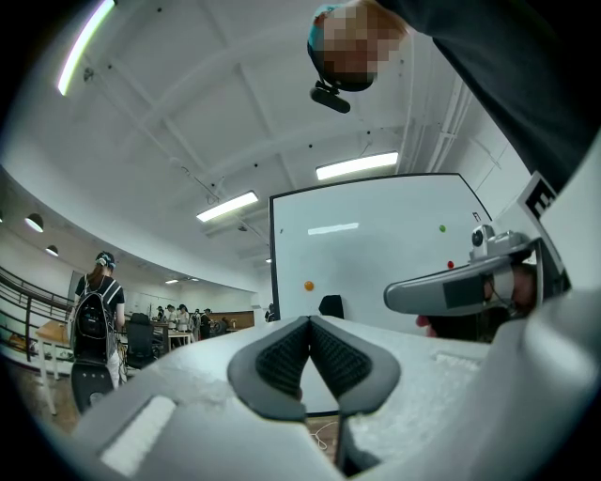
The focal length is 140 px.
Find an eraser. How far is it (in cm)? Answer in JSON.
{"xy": [331, 307], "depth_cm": 39.9}
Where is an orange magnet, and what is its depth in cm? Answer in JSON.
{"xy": [309, 285], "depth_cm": 46.4}
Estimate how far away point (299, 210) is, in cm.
61.2
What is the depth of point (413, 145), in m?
1.845
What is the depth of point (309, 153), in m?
2.316
